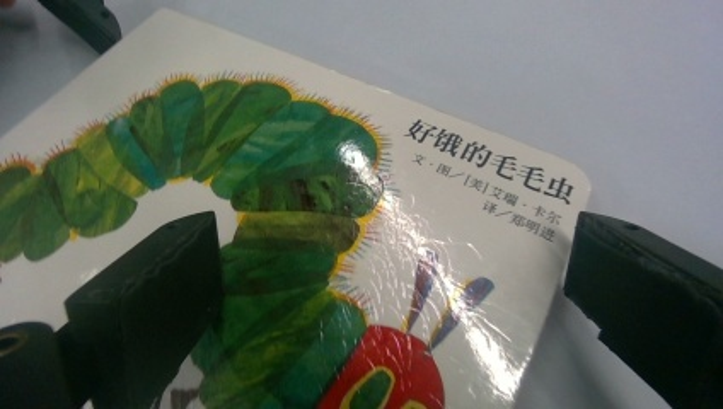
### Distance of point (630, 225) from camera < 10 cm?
yes

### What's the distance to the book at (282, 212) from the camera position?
10.8 cm

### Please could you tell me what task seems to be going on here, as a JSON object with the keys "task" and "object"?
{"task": "possibly reaching for or handling a book", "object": "children's book"}

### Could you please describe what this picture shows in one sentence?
A children's book with a green, red-headed caterpillar and a Chinese title on its cover lies on a pale surface, with dark gripper fingers on either side of the view.

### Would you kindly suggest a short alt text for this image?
Caterpillar picture book between dark gripper fingers

